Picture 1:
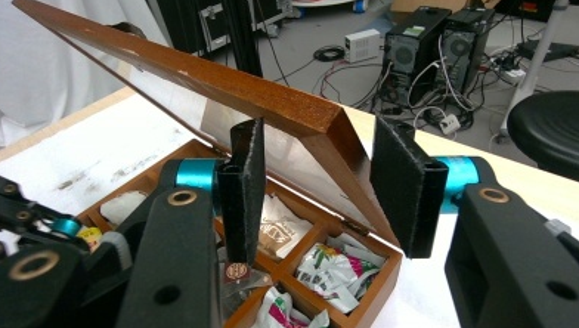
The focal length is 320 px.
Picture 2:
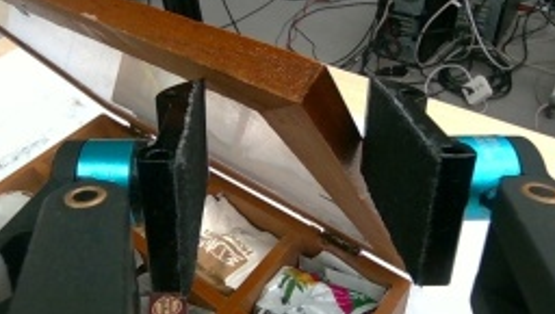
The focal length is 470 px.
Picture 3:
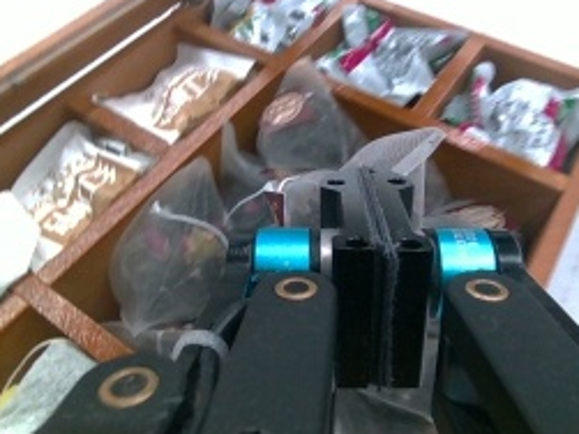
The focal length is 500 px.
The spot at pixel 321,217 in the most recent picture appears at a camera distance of 5in.
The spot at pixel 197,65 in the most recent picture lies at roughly 9in from the camera.
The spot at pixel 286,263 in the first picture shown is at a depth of 9in.
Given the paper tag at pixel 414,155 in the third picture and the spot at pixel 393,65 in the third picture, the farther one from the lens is the spot at pixel 393,65 in the third picture.
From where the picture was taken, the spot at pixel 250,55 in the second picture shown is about 4in away.
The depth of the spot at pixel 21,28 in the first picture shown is 55in.
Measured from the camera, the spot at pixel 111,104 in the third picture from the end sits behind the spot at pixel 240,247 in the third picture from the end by 19in.
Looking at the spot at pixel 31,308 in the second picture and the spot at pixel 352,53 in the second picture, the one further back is the spot at pixel 352,53 in the second picture.
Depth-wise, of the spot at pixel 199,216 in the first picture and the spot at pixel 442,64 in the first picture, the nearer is the spot at pixel 199,216 in the first picture.
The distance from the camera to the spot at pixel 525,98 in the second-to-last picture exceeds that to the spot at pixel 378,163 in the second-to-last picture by 55in.
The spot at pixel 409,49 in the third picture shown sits 9in from the camera.
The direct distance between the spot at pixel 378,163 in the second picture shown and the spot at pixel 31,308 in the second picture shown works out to 3in.
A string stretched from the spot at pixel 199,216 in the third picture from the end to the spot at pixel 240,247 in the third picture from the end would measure 1in.
